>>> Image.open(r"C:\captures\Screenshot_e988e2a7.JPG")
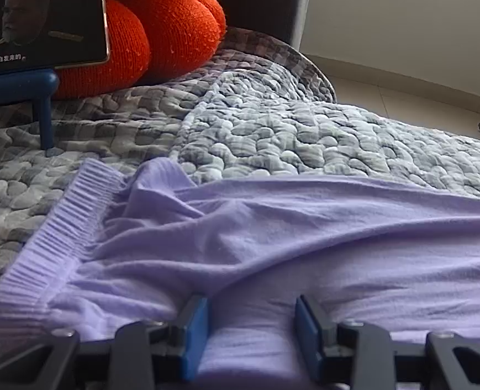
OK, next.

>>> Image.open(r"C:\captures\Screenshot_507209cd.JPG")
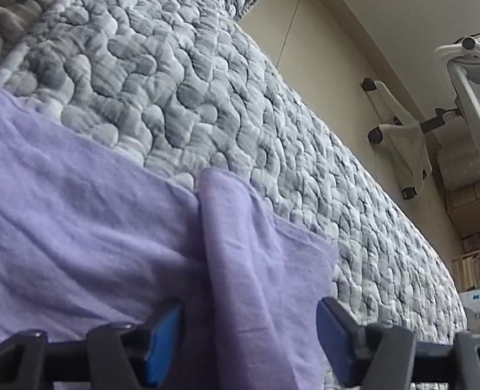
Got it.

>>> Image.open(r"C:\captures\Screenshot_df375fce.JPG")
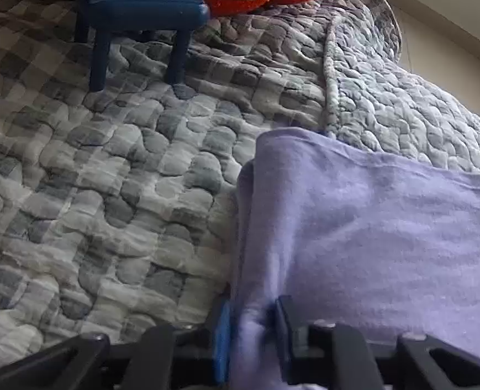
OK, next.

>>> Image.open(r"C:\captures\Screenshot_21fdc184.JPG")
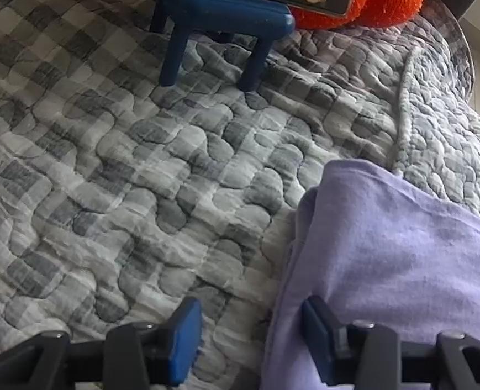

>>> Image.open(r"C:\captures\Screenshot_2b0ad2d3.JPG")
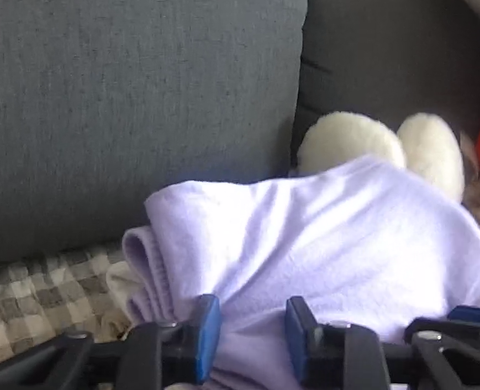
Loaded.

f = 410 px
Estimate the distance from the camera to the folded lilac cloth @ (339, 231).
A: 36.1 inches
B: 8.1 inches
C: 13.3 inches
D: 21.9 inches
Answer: B
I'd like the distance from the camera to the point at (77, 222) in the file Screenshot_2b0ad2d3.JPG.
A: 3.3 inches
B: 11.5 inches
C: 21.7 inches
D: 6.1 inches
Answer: B
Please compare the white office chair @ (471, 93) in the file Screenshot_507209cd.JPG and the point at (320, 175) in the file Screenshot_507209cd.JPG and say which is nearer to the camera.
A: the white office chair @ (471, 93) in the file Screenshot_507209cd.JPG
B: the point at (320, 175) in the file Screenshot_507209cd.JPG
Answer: B
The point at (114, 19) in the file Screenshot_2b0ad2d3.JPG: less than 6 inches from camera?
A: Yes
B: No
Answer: B
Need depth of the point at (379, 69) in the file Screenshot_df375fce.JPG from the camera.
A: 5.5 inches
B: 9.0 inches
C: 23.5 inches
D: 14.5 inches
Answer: D
